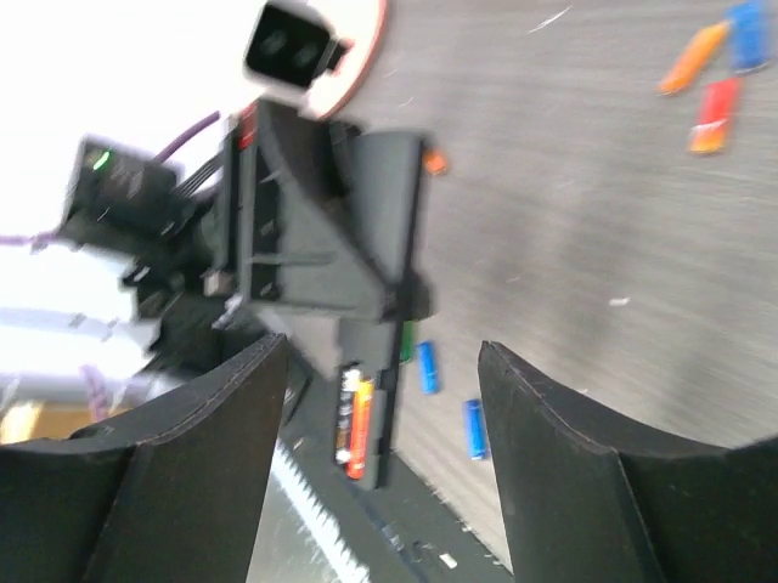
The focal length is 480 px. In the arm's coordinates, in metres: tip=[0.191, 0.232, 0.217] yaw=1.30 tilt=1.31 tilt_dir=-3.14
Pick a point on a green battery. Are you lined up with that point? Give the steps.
Green battery: at (409, 328)
Where the gripper would land if lowered vertically: (626, 397)
Offset right in the picture ≈ -0.022 m
Offset up in the picture ≈ 0.017 m
Picture right, in the arm's axes = (cos(yaw), sin(yaw)) = (cos(1.30), sin(1.30)) = (0.267, 0.964)
Picture up, in the arm's axes = (-sin(yaw), cos(yaw)) = (-0.964, 0.267)
Move = offset right × picture right + offset up × picture up = -0.022 × (0.267, 0.964) + 0.017 × (-0.964, 0.267) = (-0.022, -0.017) m
Goal = tip + move = (0.191, 0.232) + (-0.022, -0.017) = (0.169, 0.215) m
Distance to move = √((-0.022)² + (-0.017)²) = 0.028 m
Lined up (within 0.02 m)? 0.028 ≥ 0.02, so no
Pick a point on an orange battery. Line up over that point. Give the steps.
Orange battery: at (720, 102)
Where the gripper would land if lowered vertically: (626, 397)
Offset right in the picture ≈ 0.081 m
Offset up in the picture ≈ 0.158 m
Picture right, in the arm's axes = (cos(yaw), sin(yaw)) = (cos(1.30), sin(1.30)) = (0.267, 0.964)
Picture up, in the arm's axes = (-sin(yaw), cos(yaw)) = (-0.964, 0.267)
Move = offset right × picture right + offset up × picture up = 0.081 × (0.267, 0.964) + 0.158 × (-0.964, 0.267) = (-0.131, 0.120) m
Goal = tip + move = (0.191, 0.232) + (-0.131, 0.120) = (0.060, 0.352) m
Distance to move = √((-0.131)² + 0.120²) = 0.178 m
Lined up before moving (within 0.02 m)? 0.178 ≥ 0.02, so no
